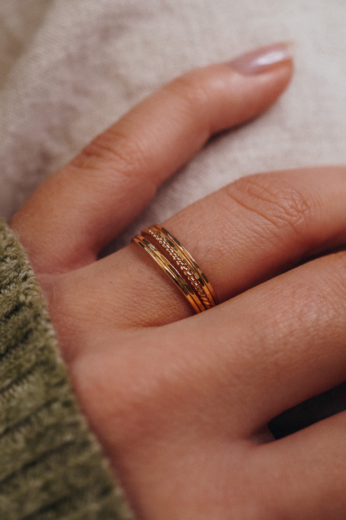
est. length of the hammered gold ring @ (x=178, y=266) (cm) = 2
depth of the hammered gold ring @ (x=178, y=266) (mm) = 87
